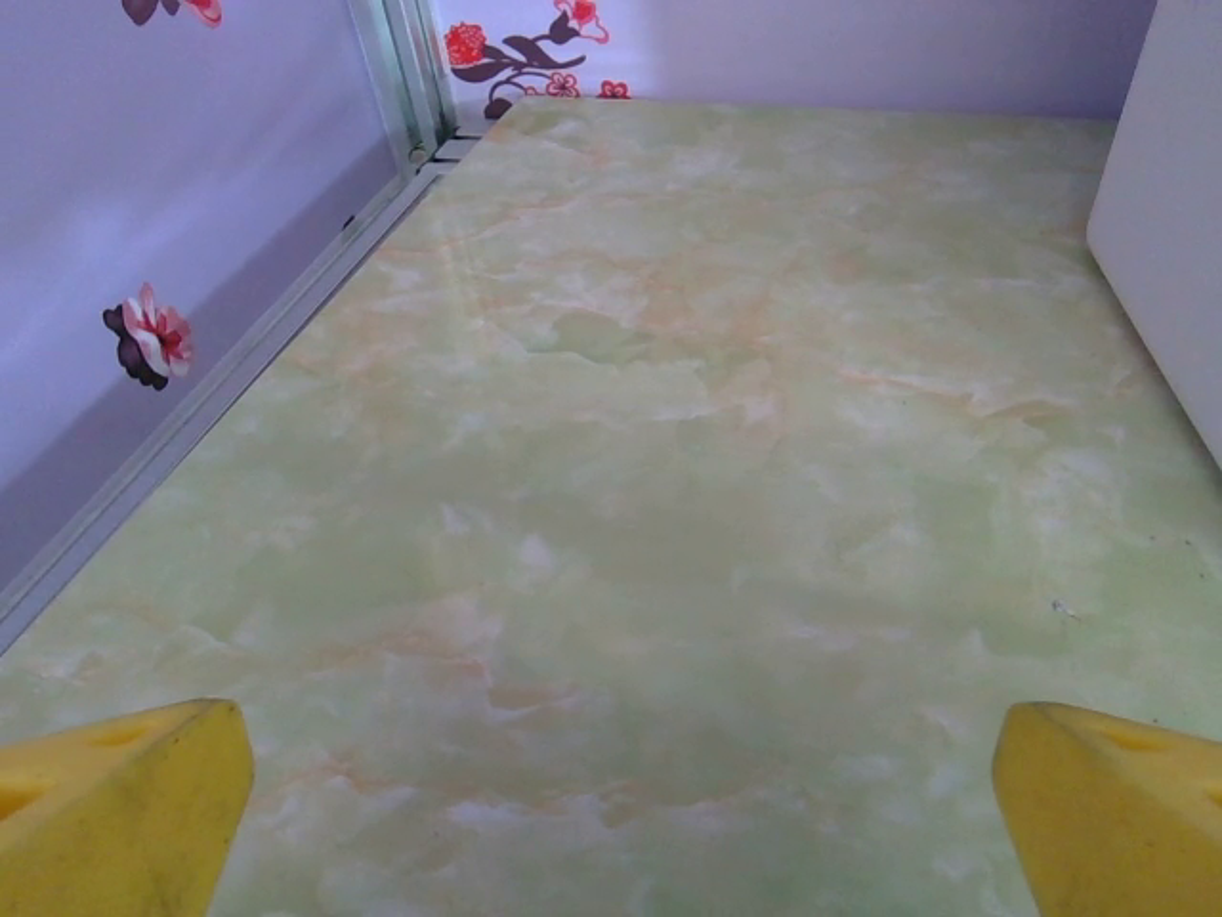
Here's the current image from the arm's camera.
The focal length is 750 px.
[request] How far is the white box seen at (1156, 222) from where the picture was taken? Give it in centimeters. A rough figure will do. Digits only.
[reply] 24
